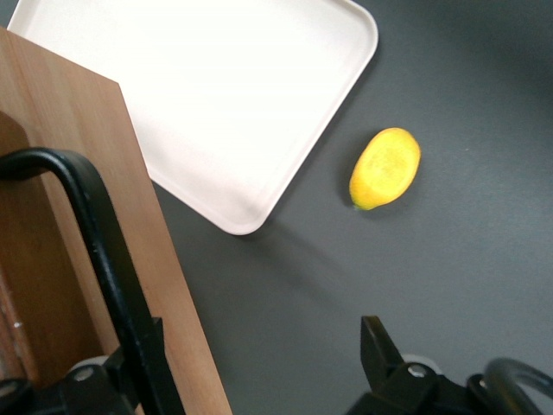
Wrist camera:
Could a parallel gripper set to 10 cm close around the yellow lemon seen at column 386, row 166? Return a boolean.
True
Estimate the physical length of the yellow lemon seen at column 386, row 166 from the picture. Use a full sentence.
Physically, the yellow lemon seen at column 386, row 166 is about 8.3 cm in length.
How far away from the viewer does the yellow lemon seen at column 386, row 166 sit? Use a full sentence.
The yellow lemon seen at column 386, row 166 lies at roughly 31.1 cm from the camera.
